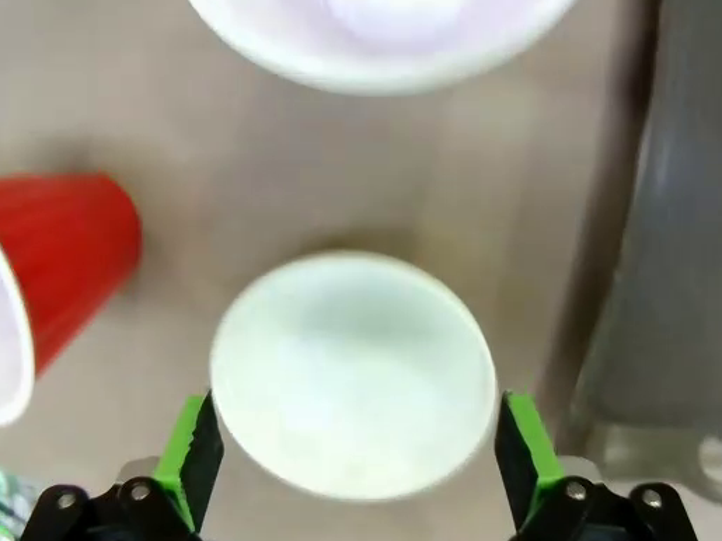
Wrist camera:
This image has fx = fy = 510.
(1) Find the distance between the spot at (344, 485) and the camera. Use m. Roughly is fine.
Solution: roughly 0.21m
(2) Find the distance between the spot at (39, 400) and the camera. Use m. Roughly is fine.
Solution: roughly 0.29m
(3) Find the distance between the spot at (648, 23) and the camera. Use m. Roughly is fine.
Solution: roughly 0.18m
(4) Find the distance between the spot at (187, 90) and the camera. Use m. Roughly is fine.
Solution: roughly 0.21m
